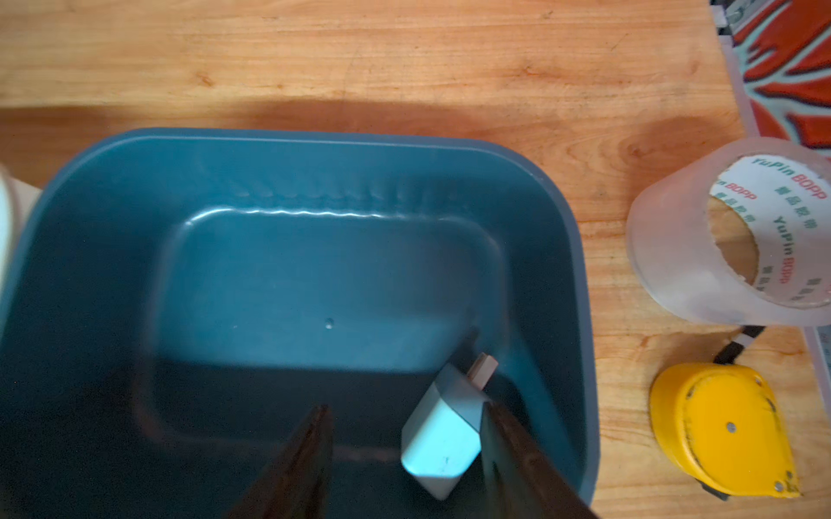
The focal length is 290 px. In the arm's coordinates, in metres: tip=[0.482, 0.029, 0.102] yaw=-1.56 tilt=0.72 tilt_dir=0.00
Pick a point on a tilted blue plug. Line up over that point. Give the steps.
Tilted blue plug: pixel (443, 445)
Going straight down, the gripper lands at: (406, 380)
Gap right in the image: about 0.017 m
Gap up in the image: about -0.019 m
Image right, in the arm's axes = (cos(yaw), sin(yaw)) = (cos(-1.56), sin(-1.56)) = (0.011, -1.000)
Image up, in the arm's axes = (-sin(yaw), cos(yaw)) = (1.000, 0.011)
Move = gap right * image right + gap up * image up = 0.017 * (0.011, -1.000) + (-0.019) * (1.000, 0.011) = (-0.019, -0.017) m
Goal = tip + move = (0.482, 0.029) + (-0.019, -0.017) = (0.463, 0.012) m
Length of the move = sqrt((-0.019)^2 + (-0.017)^2) = 0.025 m
Already lined up (within 0.02 m)? 0.025 >= 0.02, so no
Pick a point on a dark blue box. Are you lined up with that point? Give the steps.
Dark blue box: pixel (314, 170)
Going straight down, the gripper lands at: (406, 380)
Gap right in the image: about -0.050 m
Gap up in the image: about 0.104 m
Image right, in the arm's axes = (cos(yaw), sin(yaw)) = (cos(-1.56), sin(-1.56)) = (0.011, -1.000)
Image up, in the arm's axes = (-sin(yaw), cos(yaw)) = (1.000, 0.011)
Move = gap right * image right + gap up * image up = -0.050 * (0.011, -1.000) + 0.104 * (1.000, 0.011) = (0.103, 0.051) m
Goal = tip + move = (0.482, 0.029) + (0.103, 0.051) = (0.585, 0.080) m
Length of the move = sqrt(0.103^2 + 0.051^2) = 0.115 m
Lined up (within 0.02 m)? 0.115 >= 0.02, so no
